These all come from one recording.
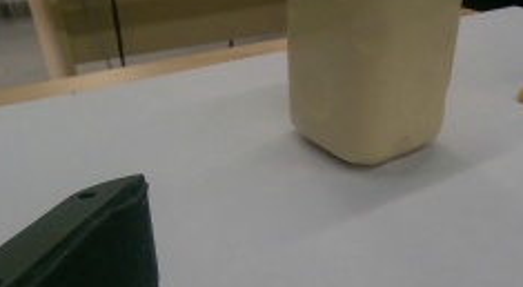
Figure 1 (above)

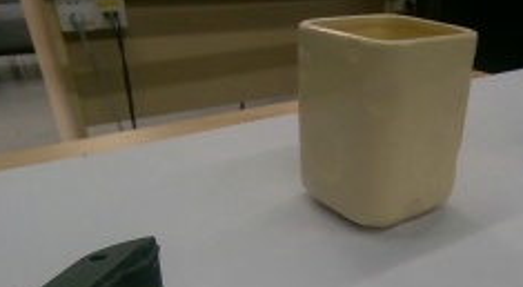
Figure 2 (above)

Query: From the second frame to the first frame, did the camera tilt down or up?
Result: down
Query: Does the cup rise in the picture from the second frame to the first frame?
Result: yes
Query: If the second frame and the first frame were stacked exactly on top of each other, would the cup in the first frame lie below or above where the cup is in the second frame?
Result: above
